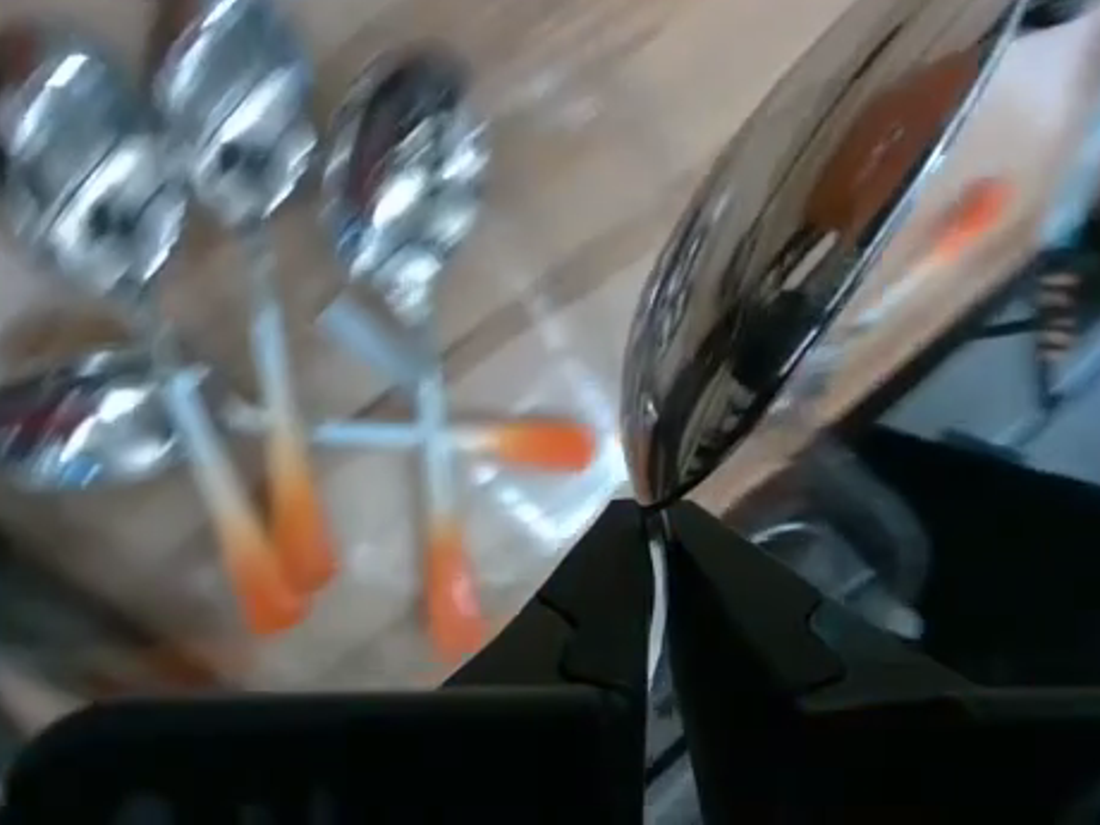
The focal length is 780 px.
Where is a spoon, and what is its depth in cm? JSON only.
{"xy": [94, 206], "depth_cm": 17.9}
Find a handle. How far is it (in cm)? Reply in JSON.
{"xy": [307, 551], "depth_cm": 24.4}
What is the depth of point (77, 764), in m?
0.04
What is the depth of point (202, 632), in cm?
23.8
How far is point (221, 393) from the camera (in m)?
0.21
